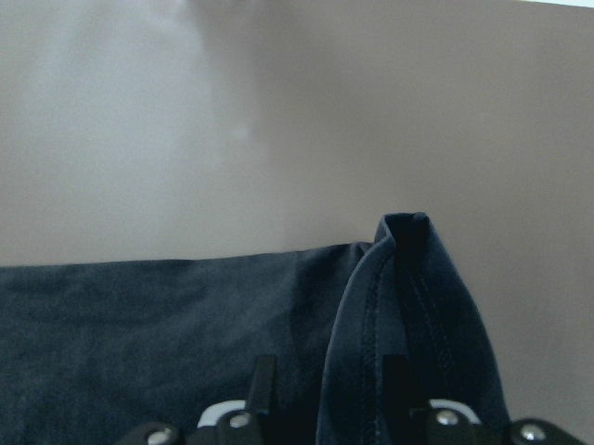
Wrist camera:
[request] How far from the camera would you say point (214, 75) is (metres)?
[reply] About 0.297 metres.
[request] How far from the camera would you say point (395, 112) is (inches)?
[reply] About 11.6 inches.
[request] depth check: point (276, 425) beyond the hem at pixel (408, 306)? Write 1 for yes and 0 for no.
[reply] 0
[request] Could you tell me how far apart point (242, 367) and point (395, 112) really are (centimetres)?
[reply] It comes to 19.9 centimetres.
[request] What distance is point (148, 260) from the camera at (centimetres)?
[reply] The camera is 21.8 centimetres from point (148, 260).
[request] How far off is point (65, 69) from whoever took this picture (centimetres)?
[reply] That's 27.9 centimetres.
